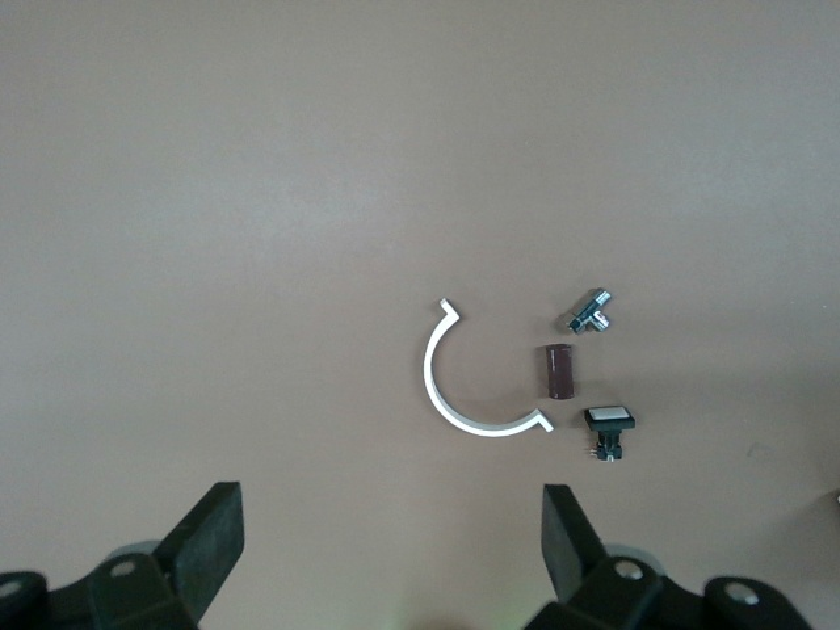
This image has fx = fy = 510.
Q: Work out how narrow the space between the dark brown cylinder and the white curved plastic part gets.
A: 0.021 m
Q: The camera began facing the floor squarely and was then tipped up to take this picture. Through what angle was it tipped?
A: 9°
